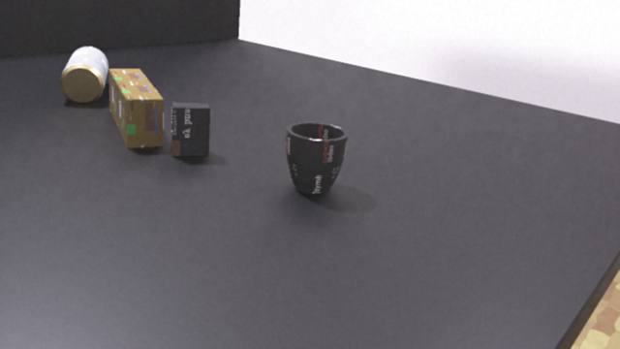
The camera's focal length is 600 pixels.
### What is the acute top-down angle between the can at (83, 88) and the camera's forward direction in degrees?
17

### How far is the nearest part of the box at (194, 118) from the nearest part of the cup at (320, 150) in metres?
0.096

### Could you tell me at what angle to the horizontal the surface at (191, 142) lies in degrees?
90

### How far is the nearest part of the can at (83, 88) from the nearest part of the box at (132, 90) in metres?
0.023

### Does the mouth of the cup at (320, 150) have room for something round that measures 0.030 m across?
yes

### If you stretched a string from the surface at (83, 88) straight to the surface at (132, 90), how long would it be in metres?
0.148

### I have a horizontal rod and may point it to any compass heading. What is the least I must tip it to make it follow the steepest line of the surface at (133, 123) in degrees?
90

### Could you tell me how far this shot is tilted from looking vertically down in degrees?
69

